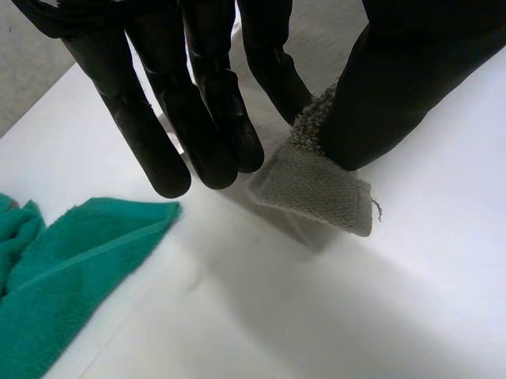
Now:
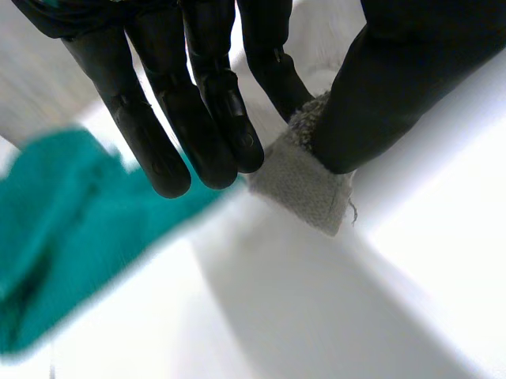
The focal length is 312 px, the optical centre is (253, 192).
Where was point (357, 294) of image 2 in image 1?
[295, 317]
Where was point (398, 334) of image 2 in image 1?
[332, 346]
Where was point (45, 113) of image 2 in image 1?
out of view
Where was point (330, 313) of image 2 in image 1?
[275, 339]
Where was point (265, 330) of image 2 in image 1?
[223, 368]
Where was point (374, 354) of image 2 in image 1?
[316, 368]
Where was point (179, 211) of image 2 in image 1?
[116, 265]
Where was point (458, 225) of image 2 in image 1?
[363, 240]
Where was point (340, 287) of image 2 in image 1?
[280, 314]
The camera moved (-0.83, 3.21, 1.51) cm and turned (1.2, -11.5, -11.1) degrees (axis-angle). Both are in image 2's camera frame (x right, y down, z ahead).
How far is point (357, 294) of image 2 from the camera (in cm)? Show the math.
Same point in image 1: (295, 317)
Lens distortion: small
Corrected for the turn = (295, 317) rotated by (-1.2, 11.5, 11.1) degrees = (334, 342)
Disparity in y = 342 − 294 = 48 px
Pixels from centre = 342 − 192 = 150 px
Depth = (focal length × move down − pixels from centre × move ahead) ÷ disparity = (312 × 3.21 − 150 × 1.51) ÷ 48 = (1001.52 − 226.5) ÷ 48 = 775.02 ÷ 48 = 16.1 cm
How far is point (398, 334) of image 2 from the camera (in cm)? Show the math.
Same point in image 1: (332, 346)
Lens distortion: small
Corrected for the turn = (332, 346) rotated by (-1.2, 11.5, 11.1) degrees = (369, 384)
Disparity in y = 384 − 334 = 50 px
Pixels from centre = 384 − 192 = 192 px
Depth = (focal length × move down − pixels from centre × move ahead) ÷ disparity = (312 × 3.21 − 192 × 1.51) ÷ 50 = (1001.52 − 289.92) ÷ 50 = 711.6 ÷ 50 = 14.2 cm
